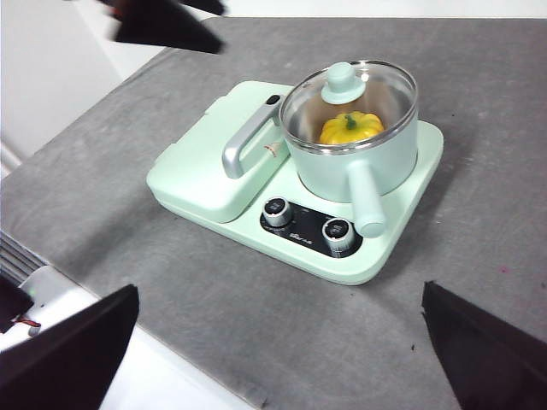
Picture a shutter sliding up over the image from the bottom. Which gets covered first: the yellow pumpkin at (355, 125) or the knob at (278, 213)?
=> the knob
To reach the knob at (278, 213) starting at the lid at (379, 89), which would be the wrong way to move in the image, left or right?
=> right
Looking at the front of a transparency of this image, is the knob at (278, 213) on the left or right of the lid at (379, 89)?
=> left
